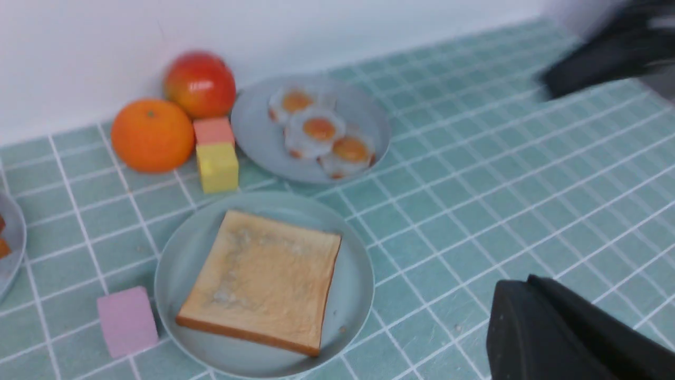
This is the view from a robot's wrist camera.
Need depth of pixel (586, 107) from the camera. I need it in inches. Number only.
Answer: 28.1
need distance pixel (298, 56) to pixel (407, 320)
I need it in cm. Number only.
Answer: 37.6
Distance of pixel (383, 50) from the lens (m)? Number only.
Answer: 0.715
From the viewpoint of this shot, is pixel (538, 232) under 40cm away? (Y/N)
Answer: N
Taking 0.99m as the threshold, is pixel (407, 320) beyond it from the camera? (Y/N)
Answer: N
